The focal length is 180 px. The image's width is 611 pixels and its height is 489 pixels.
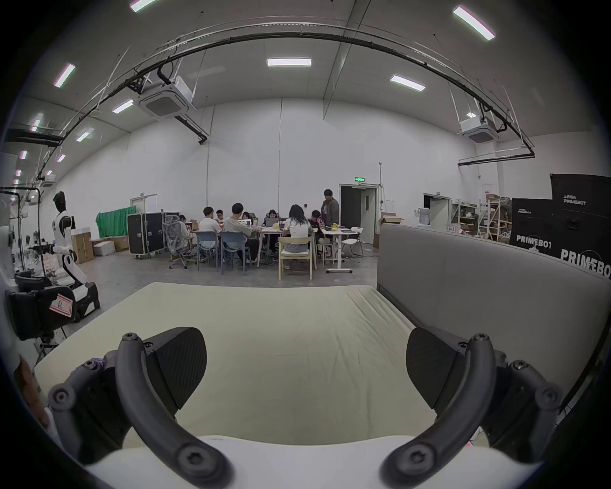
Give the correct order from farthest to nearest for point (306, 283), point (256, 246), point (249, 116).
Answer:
point (249, 116), point (256, 246), point (306, 283)

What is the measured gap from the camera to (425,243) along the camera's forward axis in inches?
30.52

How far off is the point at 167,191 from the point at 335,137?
659.9 cm

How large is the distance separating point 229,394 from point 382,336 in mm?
702

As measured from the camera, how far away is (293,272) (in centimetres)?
337.0

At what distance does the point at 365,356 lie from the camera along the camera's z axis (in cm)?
63.4

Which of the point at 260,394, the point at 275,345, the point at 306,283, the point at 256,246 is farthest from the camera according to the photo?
the point at 256,246

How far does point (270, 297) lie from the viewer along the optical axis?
121.8 cm

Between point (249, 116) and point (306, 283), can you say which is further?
point (249, 116)

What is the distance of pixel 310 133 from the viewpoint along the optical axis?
18.405 feet

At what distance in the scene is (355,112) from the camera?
5.57 metres

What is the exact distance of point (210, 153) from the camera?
5.41 metres

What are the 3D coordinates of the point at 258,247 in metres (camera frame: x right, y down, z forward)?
(-0.937, 0.045, 3.577)

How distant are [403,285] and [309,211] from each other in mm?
5281

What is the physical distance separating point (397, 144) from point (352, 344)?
7.66 meters

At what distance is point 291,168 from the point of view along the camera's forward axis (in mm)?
5765

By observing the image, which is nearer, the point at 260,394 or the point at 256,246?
the point at 260,394

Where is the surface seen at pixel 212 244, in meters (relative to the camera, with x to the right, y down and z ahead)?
(-1.802, -0.013, 3.213)

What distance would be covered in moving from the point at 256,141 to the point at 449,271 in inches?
257.58

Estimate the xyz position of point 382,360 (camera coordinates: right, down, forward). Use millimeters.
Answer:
(313, 469, 595)

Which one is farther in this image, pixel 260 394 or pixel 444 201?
pixel 444 201

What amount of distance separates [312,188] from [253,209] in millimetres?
2130

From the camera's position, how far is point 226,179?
18.438 ft
